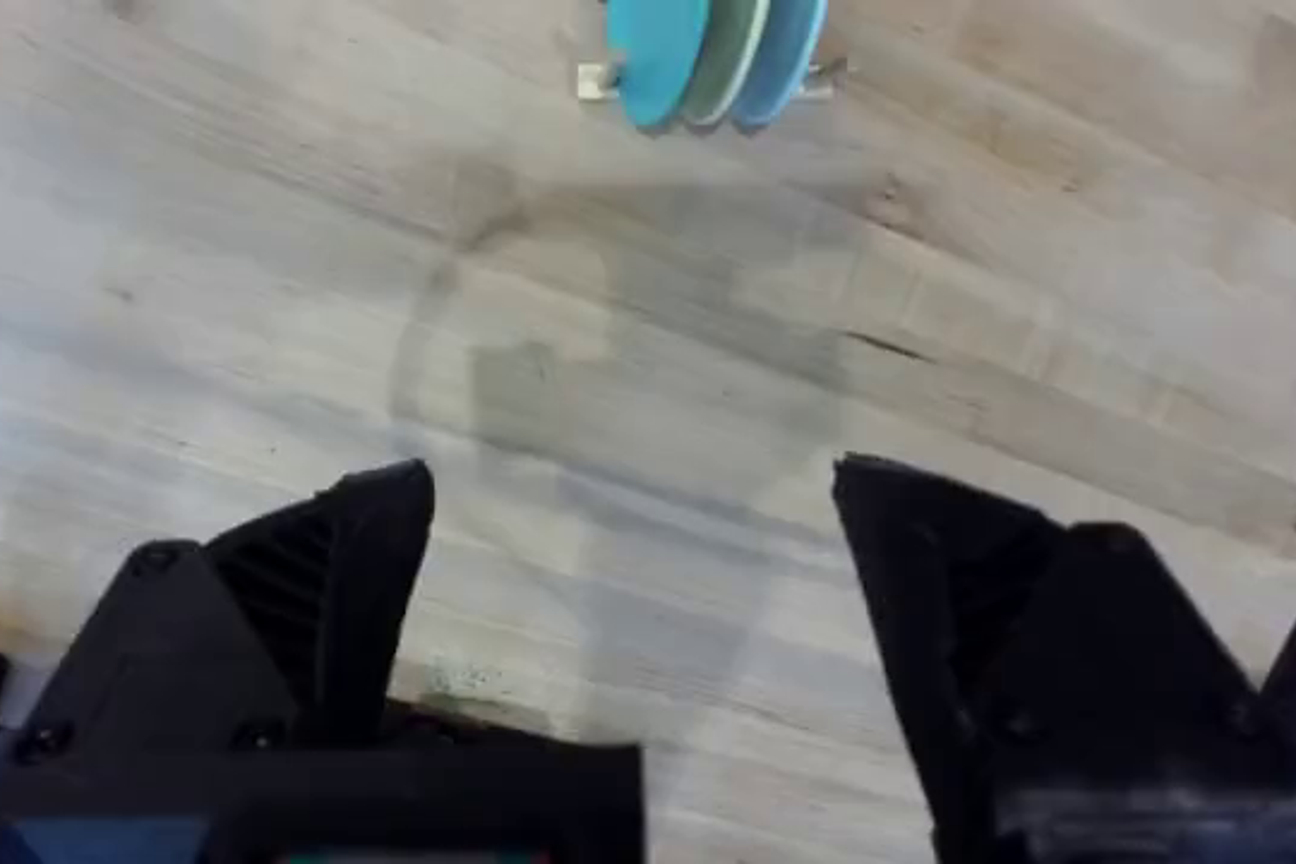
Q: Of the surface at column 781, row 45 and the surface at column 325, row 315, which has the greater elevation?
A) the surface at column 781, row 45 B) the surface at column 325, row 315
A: A
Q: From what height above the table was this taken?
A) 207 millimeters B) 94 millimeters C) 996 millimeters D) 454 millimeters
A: D
